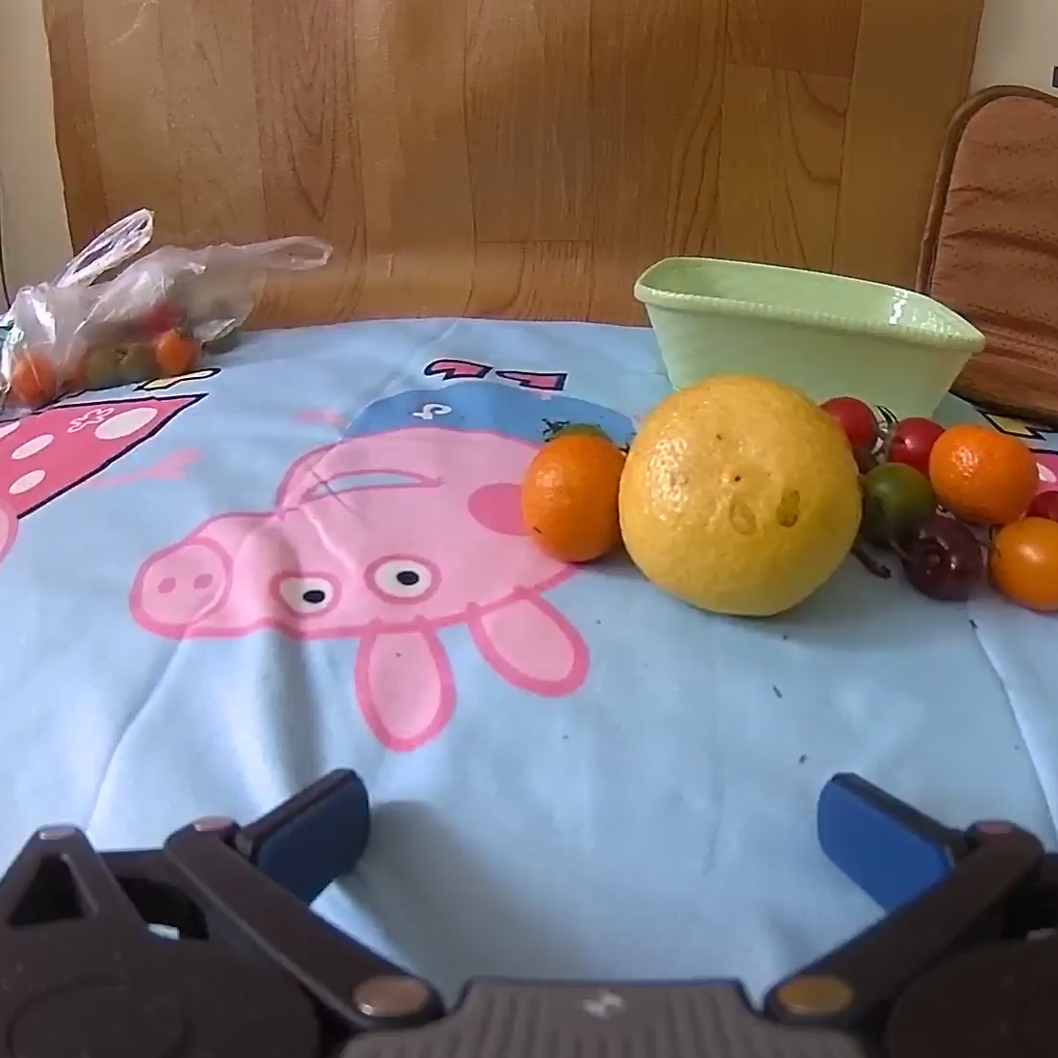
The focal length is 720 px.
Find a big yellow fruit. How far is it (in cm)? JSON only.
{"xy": [742, 503], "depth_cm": 17.8}
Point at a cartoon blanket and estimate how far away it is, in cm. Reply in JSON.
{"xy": [128, 616], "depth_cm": 19.9}
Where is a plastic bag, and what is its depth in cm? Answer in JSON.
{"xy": [74, 333], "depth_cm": 36.6}
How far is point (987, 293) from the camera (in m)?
0.45
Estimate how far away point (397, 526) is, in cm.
24.2
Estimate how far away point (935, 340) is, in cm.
28.5
